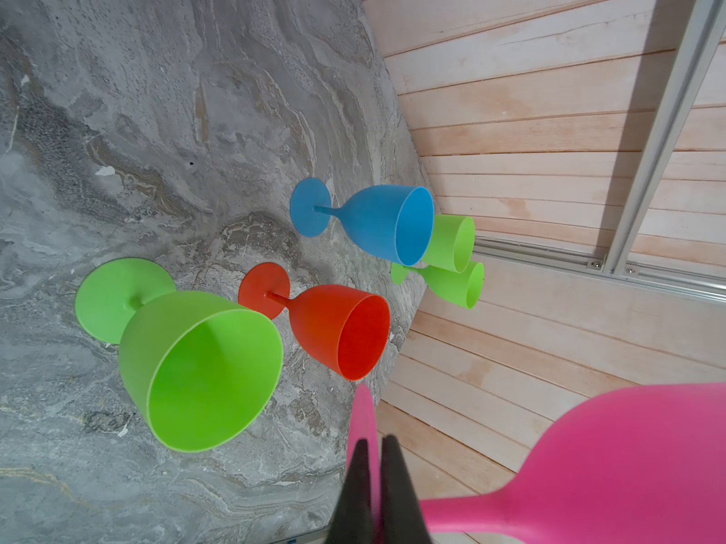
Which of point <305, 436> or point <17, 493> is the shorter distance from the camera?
Point <17, 493>

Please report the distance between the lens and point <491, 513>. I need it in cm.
9.6 cm

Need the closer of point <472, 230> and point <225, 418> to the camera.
Point <225, 418>

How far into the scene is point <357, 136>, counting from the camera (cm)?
47.7 cm

